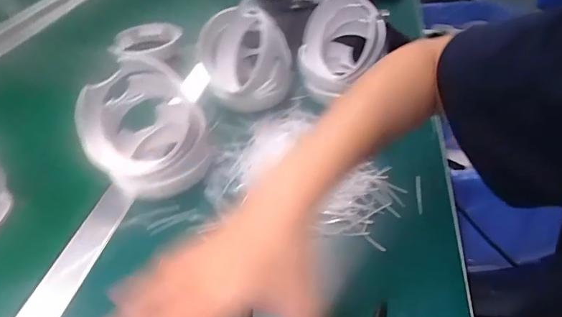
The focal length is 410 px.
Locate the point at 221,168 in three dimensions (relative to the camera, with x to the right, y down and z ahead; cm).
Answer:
(-7.1, 1.2, 49.1)

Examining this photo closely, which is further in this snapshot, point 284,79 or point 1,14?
point 1,14

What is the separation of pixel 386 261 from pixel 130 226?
265mm

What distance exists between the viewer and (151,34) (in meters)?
0.763

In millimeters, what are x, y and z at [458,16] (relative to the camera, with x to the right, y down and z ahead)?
(568, -455, 1270)

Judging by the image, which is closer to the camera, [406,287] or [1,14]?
[406,287]

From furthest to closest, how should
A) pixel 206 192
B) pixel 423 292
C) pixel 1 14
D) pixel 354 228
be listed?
pixel 1 14, pixel 206 192, pixel 354 228, pixel 423 292

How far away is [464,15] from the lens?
1274mm

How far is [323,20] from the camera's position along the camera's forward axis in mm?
596

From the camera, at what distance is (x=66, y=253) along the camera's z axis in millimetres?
438

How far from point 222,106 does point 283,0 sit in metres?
0.401

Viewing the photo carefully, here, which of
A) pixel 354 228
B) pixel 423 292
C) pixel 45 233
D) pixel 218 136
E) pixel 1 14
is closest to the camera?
pixel 423 292

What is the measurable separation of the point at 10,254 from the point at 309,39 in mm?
675

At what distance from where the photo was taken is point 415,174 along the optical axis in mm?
453

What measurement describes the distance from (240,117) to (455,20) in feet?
3.338

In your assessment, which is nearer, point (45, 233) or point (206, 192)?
point (206, 192)

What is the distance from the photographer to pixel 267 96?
57.0 centimetres

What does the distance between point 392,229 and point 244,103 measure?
27.3 cm

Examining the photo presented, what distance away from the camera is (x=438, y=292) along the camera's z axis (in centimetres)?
35.2

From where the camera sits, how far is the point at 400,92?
0.312 m

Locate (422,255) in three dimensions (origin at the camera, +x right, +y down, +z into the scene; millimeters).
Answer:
(133, 91, 374)

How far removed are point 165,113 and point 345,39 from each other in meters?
0.296

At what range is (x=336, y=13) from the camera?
22.81 inches
